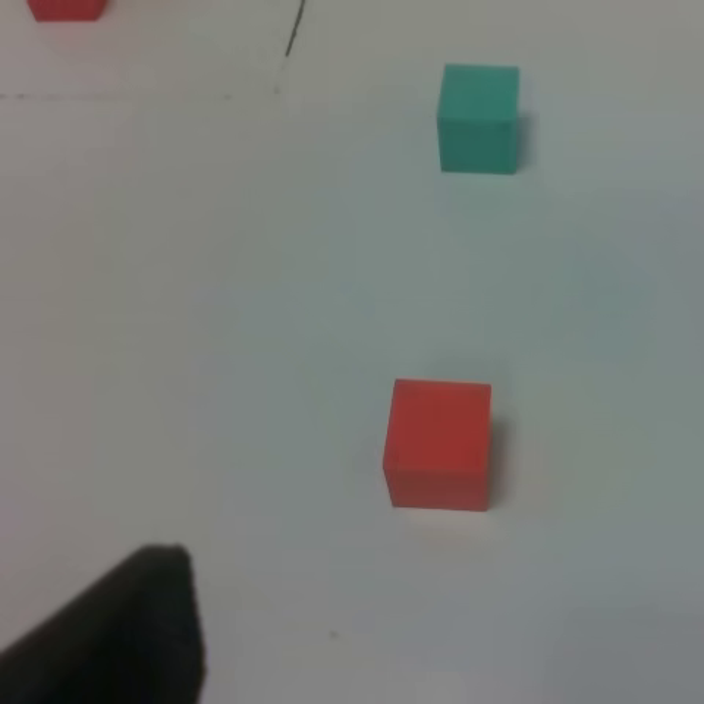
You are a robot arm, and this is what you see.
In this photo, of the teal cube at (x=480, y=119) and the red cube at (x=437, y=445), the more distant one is the teal cube.
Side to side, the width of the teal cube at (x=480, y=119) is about 4 cm.
